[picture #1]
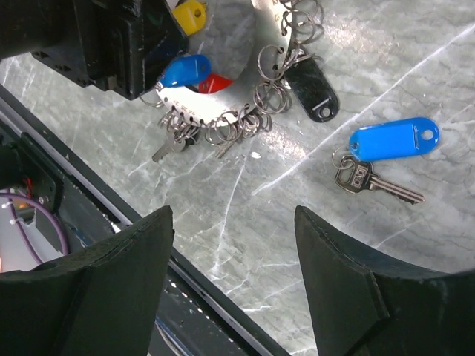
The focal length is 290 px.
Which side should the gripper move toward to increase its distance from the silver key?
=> left
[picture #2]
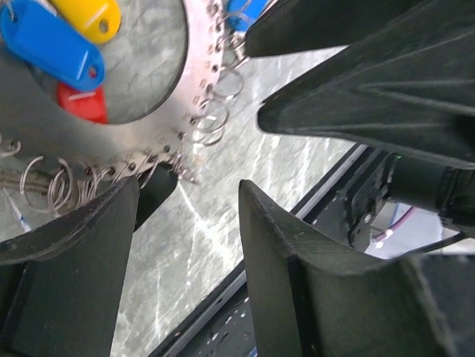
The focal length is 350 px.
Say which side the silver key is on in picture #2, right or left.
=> left
